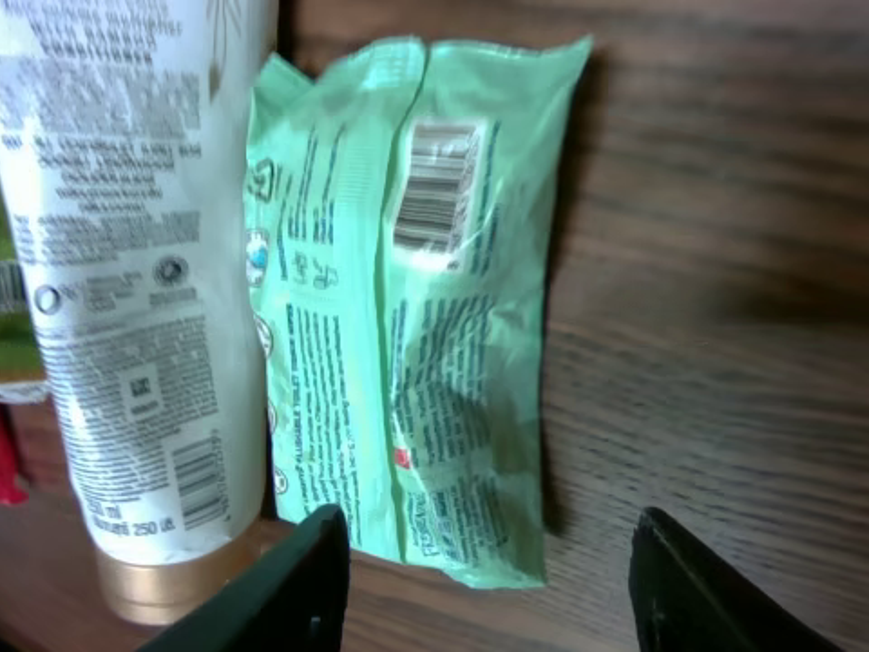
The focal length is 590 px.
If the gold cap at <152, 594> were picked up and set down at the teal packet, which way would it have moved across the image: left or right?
Right
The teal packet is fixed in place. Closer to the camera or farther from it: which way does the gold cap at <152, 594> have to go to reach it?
Closer
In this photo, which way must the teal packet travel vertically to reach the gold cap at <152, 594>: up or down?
Down
